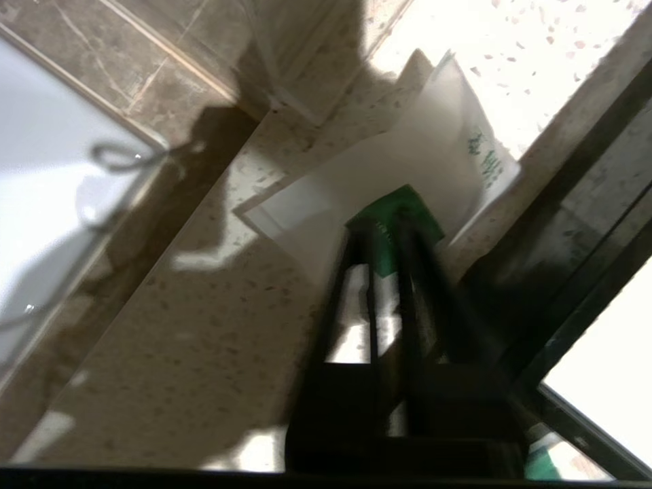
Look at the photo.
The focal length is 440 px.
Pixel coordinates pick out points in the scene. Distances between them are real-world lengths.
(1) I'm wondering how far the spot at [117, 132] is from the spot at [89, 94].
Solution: roughly 4.9 centimetres
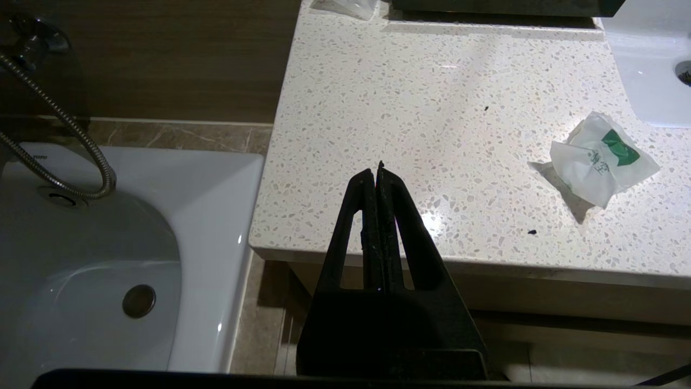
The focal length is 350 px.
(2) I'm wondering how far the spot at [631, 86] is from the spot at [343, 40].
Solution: roughly 27.5 centimetres
